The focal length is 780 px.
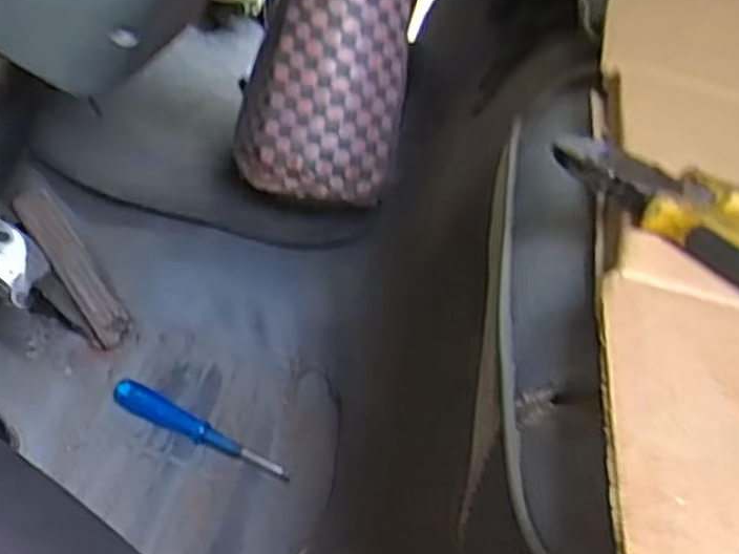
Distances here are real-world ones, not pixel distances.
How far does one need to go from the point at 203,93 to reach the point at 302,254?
51.2cm

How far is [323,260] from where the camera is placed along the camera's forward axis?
0.895 m

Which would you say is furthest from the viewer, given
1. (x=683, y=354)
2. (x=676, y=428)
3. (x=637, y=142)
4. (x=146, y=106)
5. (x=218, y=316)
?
(x=146, y=106)

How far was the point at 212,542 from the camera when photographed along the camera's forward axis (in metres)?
0.636

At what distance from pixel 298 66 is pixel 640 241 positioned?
0.612 metres

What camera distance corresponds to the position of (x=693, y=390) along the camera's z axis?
0.233 metres

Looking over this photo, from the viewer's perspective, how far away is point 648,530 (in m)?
0.187

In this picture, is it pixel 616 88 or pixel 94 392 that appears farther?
pixel 94 392

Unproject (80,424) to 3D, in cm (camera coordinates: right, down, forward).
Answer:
(-27.7, 14.1, 71.6)

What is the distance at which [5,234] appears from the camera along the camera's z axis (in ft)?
2.147

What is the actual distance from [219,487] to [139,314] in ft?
0.792

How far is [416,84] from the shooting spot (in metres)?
1.356

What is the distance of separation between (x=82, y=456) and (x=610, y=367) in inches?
22.52

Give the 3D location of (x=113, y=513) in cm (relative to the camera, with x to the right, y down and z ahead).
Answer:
(-22.1, 20.4, 64.1)

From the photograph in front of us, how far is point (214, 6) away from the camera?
1.466m

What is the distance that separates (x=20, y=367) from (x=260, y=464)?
267 mm

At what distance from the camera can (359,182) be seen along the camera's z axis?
2.889ft

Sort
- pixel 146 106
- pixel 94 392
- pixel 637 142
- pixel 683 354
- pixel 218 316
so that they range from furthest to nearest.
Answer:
pixel 146 106 → pixel 218 316 → pixel 94 392 → pixel 637 142 → pixel 683 354

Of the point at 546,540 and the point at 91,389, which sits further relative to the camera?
the point at 91,389

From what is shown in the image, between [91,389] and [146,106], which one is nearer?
[91,389]

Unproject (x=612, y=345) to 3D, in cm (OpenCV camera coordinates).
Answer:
(7.6, 2.3, 25.3)

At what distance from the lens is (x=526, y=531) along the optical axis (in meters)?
0.235

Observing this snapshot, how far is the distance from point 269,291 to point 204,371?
0.414 feet
